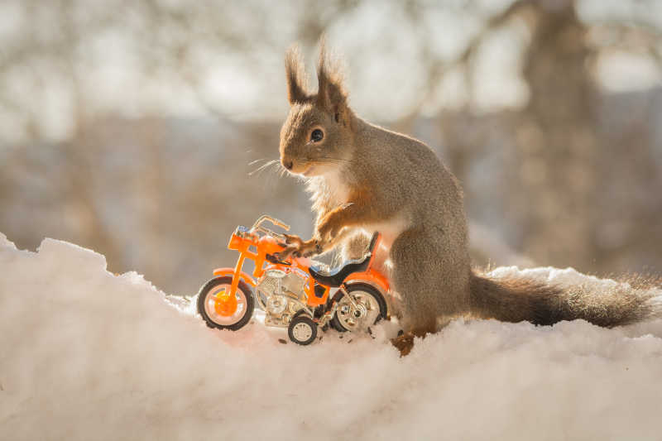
Set the gripper width for the brown squirrel at 409,218: how wide is it? Report lengths in millimeters.
~74 millimeters.
Between the two, the motorcycle seat and the toy motorcycle at 291,288, which is the larger?
The toy motorcycle.
How far does the motorcycle seat lie from the point of view of this shot? Report lengths in millimeters.
~525 millimeters.
